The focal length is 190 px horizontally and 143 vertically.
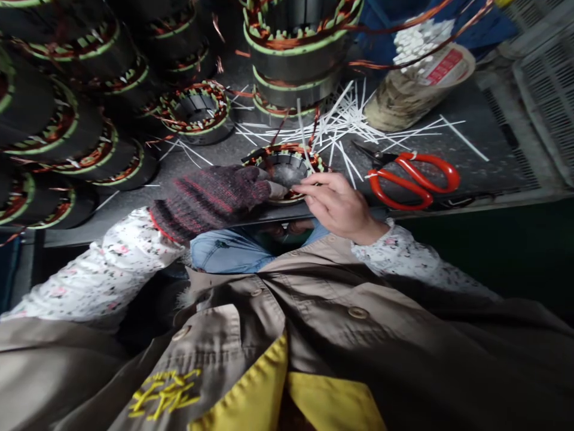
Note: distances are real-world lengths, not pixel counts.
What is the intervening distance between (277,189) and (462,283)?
0.265m

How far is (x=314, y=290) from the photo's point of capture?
26.4cm

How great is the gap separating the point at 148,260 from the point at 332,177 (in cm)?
23.6

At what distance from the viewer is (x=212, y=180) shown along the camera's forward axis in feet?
0.543

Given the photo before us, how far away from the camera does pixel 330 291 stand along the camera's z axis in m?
0.252

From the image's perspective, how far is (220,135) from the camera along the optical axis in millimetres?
304

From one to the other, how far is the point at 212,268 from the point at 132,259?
295 mm

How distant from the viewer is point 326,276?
36.8cm

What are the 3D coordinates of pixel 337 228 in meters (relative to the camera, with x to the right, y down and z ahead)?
(0.061, 0.022, 0.249)

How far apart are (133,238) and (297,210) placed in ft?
0.735

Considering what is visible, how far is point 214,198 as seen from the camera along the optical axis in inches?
6.46

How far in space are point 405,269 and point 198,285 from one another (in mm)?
440

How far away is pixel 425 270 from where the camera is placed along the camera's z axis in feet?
0.852

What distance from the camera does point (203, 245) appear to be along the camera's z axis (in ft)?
1.471

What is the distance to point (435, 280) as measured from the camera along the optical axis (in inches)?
10.24

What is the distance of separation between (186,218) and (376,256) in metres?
0.239

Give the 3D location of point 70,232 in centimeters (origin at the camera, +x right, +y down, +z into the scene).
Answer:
(-39.0, 4.2, 27.8)

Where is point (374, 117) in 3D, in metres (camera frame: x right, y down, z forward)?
(0.132, -0.203, 0.322)
